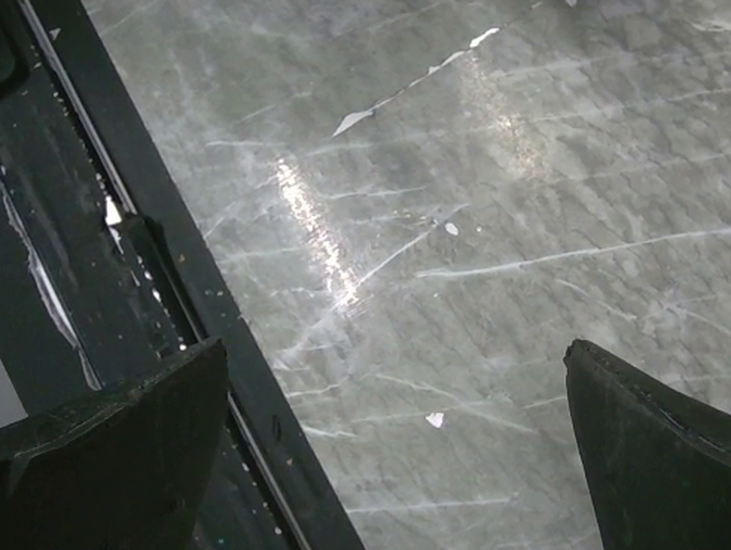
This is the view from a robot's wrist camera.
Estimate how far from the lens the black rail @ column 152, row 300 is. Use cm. 37.3 cm
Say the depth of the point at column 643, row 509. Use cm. 9.5 cm
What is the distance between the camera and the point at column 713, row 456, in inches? 2.8 in
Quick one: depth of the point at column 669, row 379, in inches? 11.5 in
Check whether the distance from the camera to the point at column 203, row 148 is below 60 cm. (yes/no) Yes
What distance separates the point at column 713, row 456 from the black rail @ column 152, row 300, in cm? 34.8 cm
